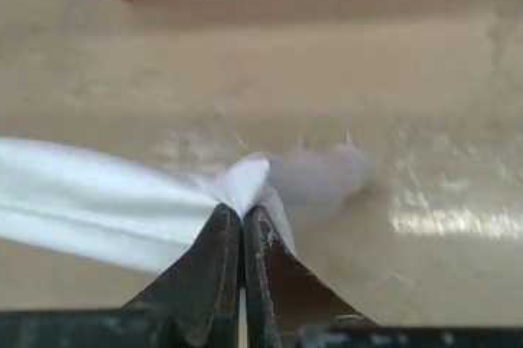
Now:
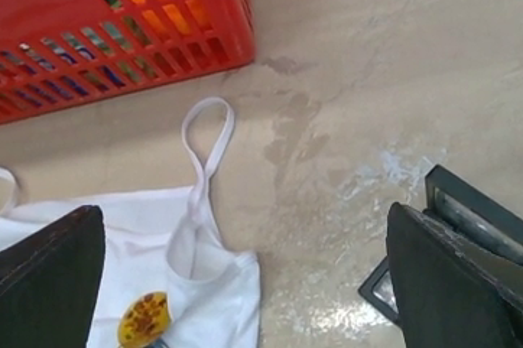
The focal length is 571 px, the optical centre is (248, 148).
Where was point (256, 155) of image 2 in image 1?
[477, 33]
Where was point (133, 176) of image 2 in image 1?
[362, 39]
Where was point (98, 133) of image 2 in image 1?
[331, 0]
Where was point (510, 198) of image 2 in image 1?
out of view
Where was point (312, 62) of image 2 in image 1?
out of view
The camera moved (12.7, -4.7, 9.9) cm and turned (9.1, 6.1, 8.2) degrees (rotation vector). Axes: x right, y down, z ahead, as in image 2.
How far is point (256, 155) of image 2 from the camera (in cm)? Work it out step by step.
Match in image 1: (477, 33)
Lens distortion: small
Without the rotation = (477, 33) rotated by (-9.1, -6.1, -8.2) degrees = (394, 102)
Shift in x = 394 - 256 = 138 px
Pixels from centre = 394 - 248 = 146 px
Depth = (focal length · move right - pixels from centre · move ahead) / shift = (571 · 12.7 - 146 · 9.9) / 138 = (7251.7 - 1445.4) / 138 = 5806.3 / 138 = 42.1 cm
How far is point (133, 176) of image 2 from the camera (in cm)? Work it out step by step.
Match in image 1: (362, 39)
Lens distortion: small
Without the rotation = (362, 39) rotated by (-9.1, -6.1, -8.2) degrees = (289, 121)
Shift in x = 289 - 133 = 156 px
Pixels from centre = 289 - 248 = 41 px
Depth = (focal length · move right - pixels from centre · move ahead) / shift = (571 · 12.7 - 41 · 9.9) / 156 = (7251.7 - 405.9) / 156 = 6845.8 / 156 = 43.9 cm
